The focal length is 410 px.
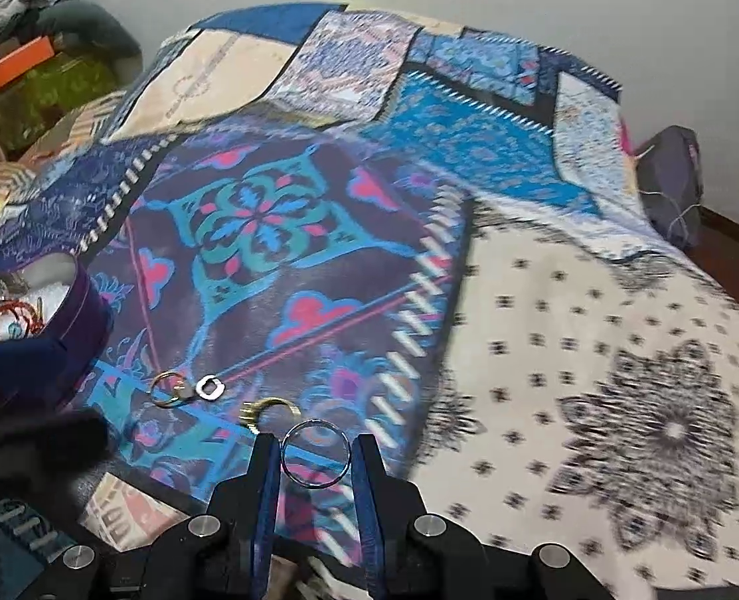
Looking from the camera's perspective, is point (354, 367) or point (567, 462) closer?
point (567, 462)

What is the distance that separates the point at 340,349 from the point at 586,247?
0.566ft

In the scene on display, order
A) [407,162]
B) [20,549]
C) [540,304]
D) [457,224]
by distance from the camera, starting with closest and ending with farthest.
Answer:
[20,549] → [540,304] → [457,224] → [407,162]

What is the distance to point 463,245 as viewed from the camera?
0.200m

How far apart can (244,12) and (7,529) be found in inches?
31.31

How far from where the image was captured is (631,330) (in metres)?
0.174

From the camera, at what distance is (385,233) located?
0.203 metres

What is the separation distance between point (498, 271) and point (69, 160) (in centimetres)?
41.4

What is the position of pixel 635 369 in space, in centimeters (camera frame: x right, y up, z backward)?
(12.4, -2.7, -15.9)

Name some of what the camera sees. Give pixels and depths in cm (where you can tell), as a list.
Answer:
- patchwork blue bedspread (554, 320): 18.1 cm
- thin silver ring (316, 453)

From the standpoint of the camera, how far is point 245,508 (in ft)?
0.258

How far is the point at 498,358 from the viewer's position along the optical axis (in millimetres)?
171

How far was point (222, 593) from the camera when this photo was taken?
0.182 ft

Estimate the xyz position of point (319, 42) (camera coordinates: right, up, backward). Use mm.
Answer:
(-64, 416, -563)

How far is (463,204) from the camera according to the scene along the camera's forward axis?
22.8cm

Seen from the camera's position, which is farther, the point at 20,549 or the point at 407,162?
the point at 407,162

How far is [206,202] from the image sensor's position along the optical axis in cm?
21.5

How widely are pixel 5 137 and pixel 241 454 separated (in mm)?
1914
